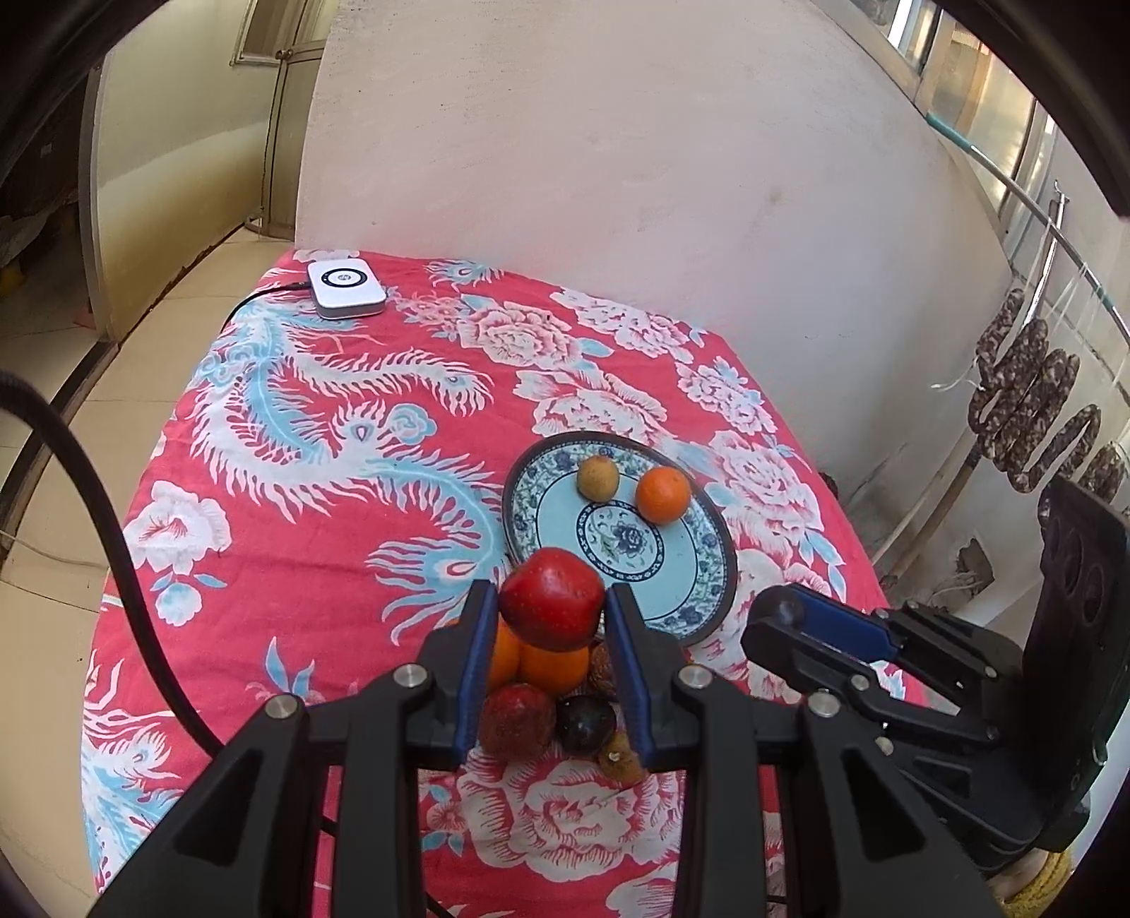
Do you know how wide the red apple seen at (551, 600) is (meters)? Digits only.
0.028
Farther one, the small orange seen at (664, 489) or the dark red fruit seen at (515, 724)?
small orange
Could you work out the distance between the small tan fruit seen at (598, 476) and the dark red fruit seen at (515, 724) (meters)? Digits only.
0.146
